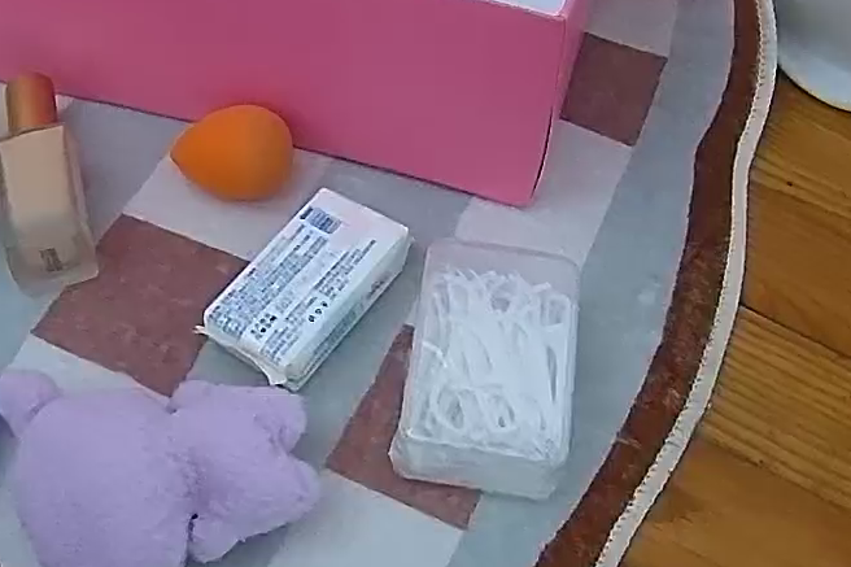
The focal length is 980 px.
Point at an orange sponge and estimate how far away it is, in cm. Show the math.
Pixel: (236, 152)
Edges: (169, 153), (293, 153)
Apparent size = 293 - 169 = 124 px
Real size ≈ 5.1 cm
Depth = focal length × real size / apparent size = 980 × 5.1 / 124 = 40.3 cm
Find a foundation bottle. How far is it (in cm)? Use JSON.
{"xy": [43, 187], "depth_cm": 37.2}
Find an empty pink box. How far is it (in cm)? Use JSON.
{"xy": [257, 33], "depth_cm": 38.1}
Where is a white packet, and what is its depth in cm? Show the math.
Pixel: (310, 286)
Edges: (265, 246), (356, 326)
Apparent size = √((356 - 265)² + (326 - 246)²) = 121 px
Real size ≈ 4.6 cm
Depth = focal length × real size / apparent size = 980 × 4.6 / 121 = 37.3 cm
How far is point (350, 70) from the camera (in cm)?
38.2
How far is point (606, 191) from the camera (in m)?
0.42
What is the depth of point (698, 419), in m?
0.35
